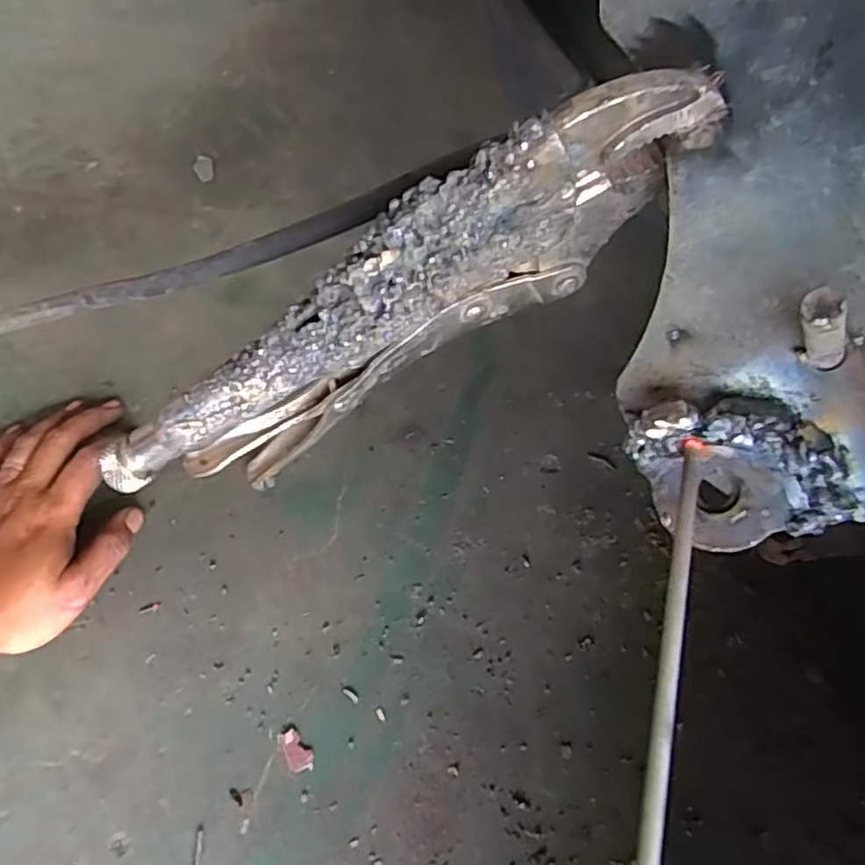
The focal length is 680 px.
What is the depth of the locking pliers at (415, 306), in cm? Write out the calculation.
Edges: (103, 482), (722, 96)
Real size across the line of sight ≈ 22.6 cm
Size in the image = √((722 - 103)² + (482 - 96)²) = 729 px
Depth = focal length · real size / size in the image = 680 · 22.6 / 729 = 21.1 cm
